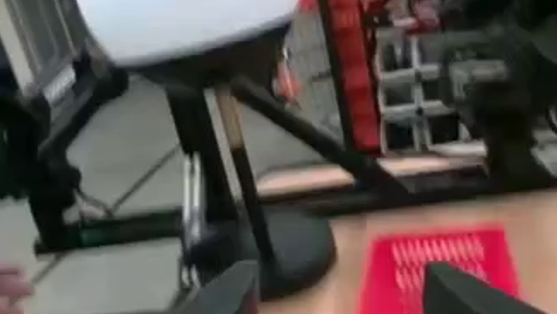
Camera distance of the spot at (110,151)?
A. 264.3 inches B. 159.6 inches
=> B
Camera distance of the spot at (497,158)?
A. 24.6 inches B. 15.2 inches C. 39.9 inches
=> A
Camera distance of the spot at (122,134)?
A. 50.5 inches B. 311.1 inches C. 169.7 inches D. 92.5 inches
=> C
Camera distance of the spot at (232,4)?
A. 40.2 inches B. 17.5 inches C. 26.6 inches
=> B
Camera distance of the spot at (12,108)?
A. 9.4 inches B. 13.5 inches C. 19.4 inches D. 27.9 inches
=> D
Camera distance of the spot at (124,174)?
A. 224.8 inches B. 139.3 inches
=> B
What is the depth value of the spot at (549,237)?
A. 33.9 inches B. 20.8 inches C. 7.8 inches D. 12.7 inches
=> B
